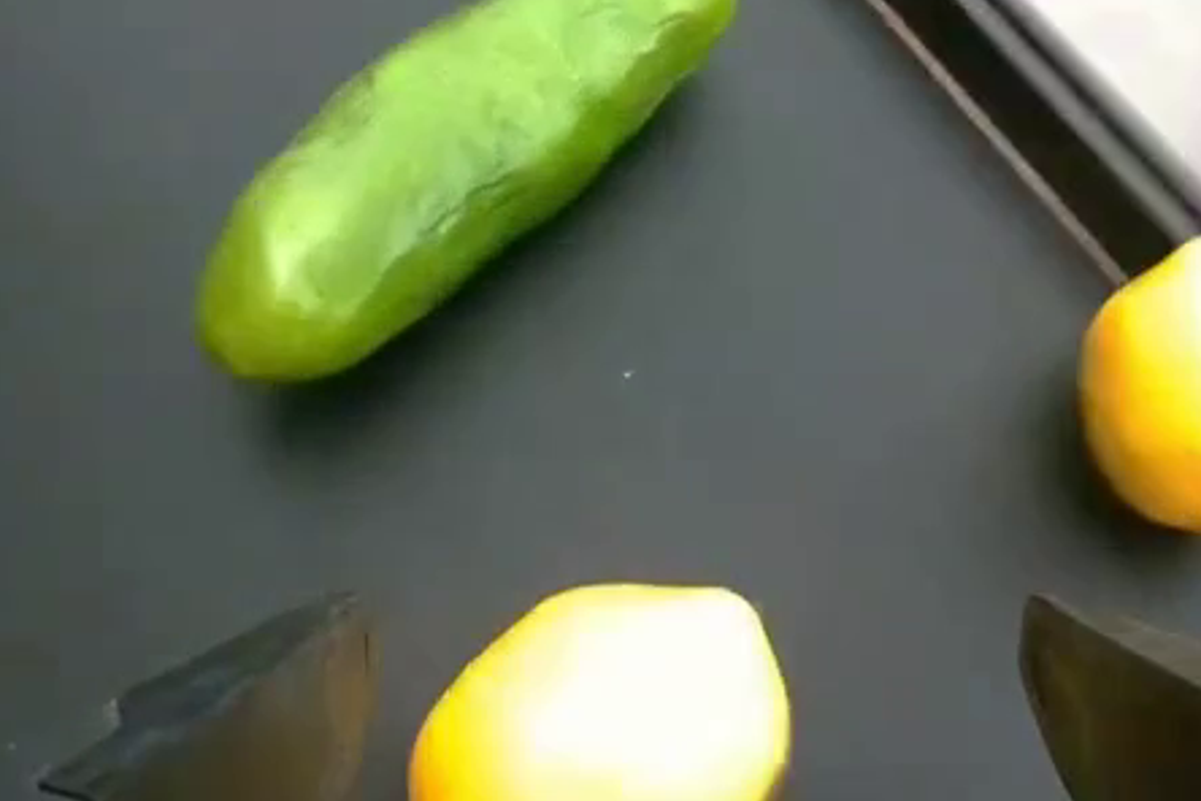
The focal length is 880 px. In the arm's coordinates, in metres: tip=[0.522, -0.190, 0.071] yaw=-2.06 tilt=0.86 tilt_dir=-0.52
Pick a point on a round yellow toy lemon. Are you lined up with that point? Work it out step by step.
Round yellow toy lemon: pixel (601, 753)
Going straight down, the gripper lands at: (689, 683)
Gap right in the picture ≈ -0.013 m
Gap up in the picture ≈ -0.010 m
Picture right, in the arm's axes = (cos(yaw), sin(yaw)) = (cos(-2.06), sin(-2.06)) = (-0.470, -0.883)
Picture up, in the arm's axes = (-sin(yaw), cos(yaw)) = (0.883, -0.470)
Move = gap right · picture right + gap up · picture up = -0.013 · (-0.470, -0.883) + (-0.010) · (0.883, -0.470) = (-0.003, 0.016) m
New position = tip + move = (0.522, -0.190) + (-0.003, 0.016) = (0.519, -0.174) m
Distance to move = √((-0.003)² + 0.016²) = 0.016 m
Lined up (within 0.02 m)? 0.016 < 0.02, so yes
